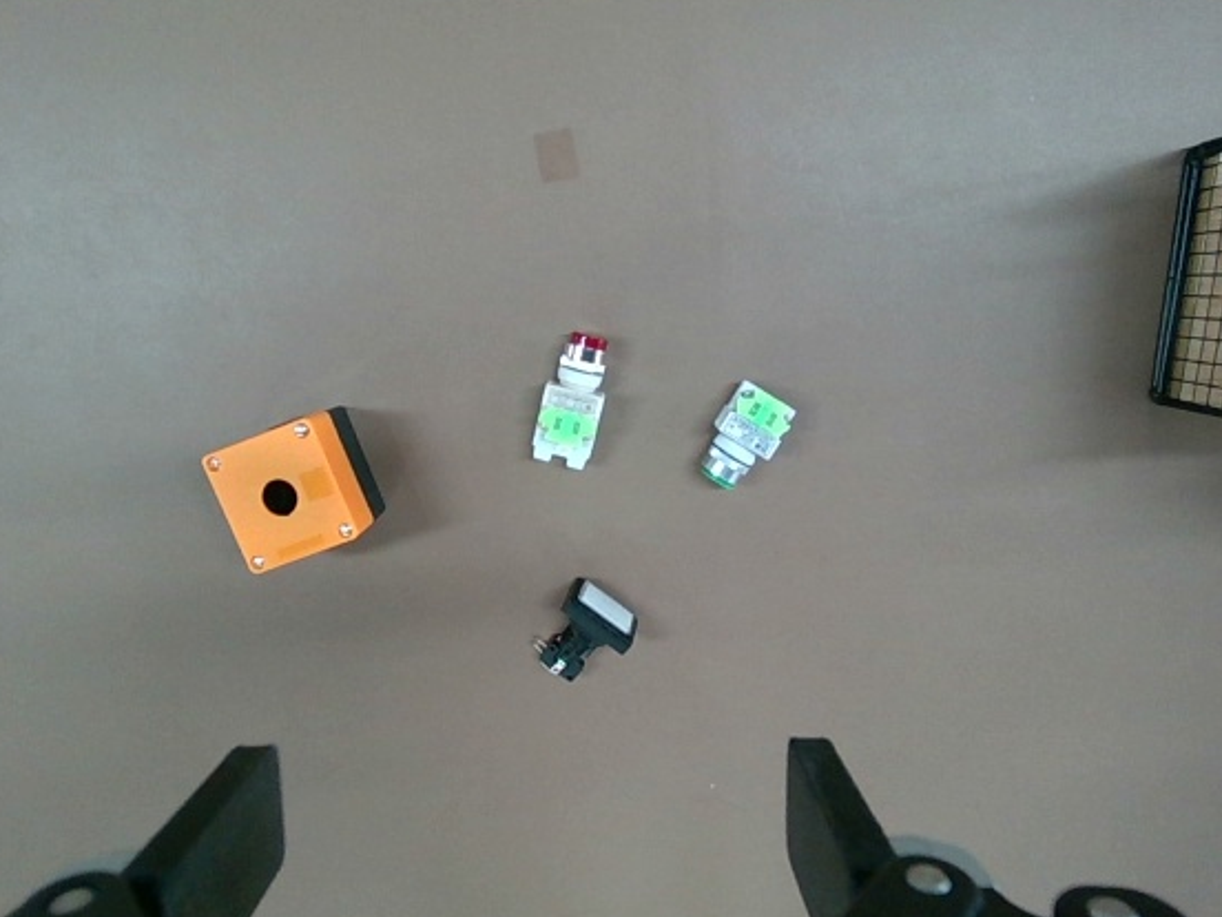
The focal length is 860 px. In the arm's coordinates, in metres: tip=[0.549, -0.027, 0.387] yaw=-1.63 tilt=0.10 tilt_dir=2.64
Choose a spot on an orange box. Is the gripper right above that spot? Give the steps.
Orange box: at (299, 495)
Where the gripper would land: (603, 426)
Offset right in the picture ≈ -0.176 m
Offset up in the picture ≈ -0.027 m
Picture right, in the arm's axes = (cos(yaw), sin(yaw)) = (cos(-1.63), sin(-1.63)) = (-0.059, -0.998)
Picture up, in the arm's axes = (-sin(yaw), cos(yaw)) = (0.998, -0.059)
Move = offset right × picture right + offset up × picture up = -0.176 × (-0.059, -0.998) + (-0.027) × (0.998, -0.059) = (-0.017, 0.177) m
Goal = tip + move = (0.549, -0.027) + (-0.017, 0.177) = (0.532, 0.150) m
Distance to move = √((-0.017)² + 0.177²) = 0.178 m
Lined up (within 0.02 m)? 0.178 ≥ 0.02, so no
